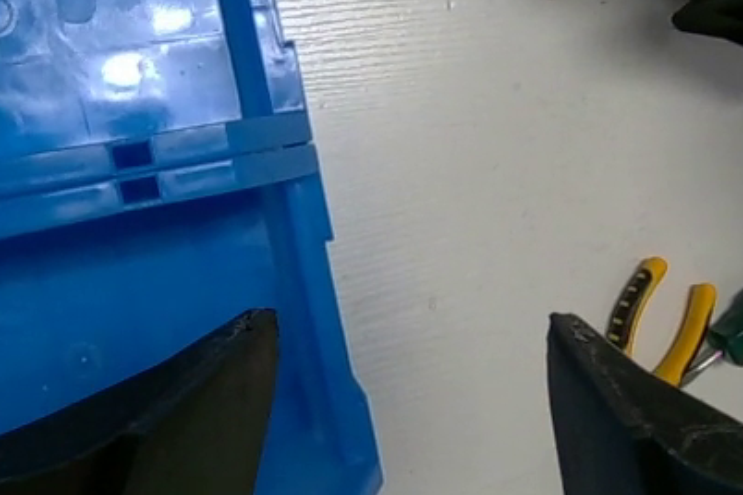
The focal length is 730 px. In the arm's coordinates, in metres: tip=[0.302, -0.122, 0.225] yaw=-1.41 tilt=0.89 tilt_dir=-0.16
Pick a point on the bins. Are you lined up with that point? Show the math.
Bins: pixel (45, 74)
Where the gripper would land, going straight down: (268, 260)
Gap right in the picture ~ -0.094 m
Gap up in the picture ~ 0.082 m
Picture right, in the arm's axes = (cos(yaw), sin(yaw)) = (cos(-1.41), sin(-1.41)) = (0.160, -0.987)
Picture up, in the arm's axes = (-sin(yaw), cos(yaw)) = (0.987, 0.160)
Move = gap right * picture right + gap up * picture up = -0.094 * (0.160, -0.987) + 0.082 * (0.987, 0.160) = (0.066, 0.106) m
Goal = tip + move = (0.302, -0.122) + (0.066, 0.106) = (0.368, -0.016) m
Length of the move = sqrt(0.066**2 + 0.106**2) = 0.125 m
Lined up (within 0.02 m)? 0.125 >= 0.02, so no
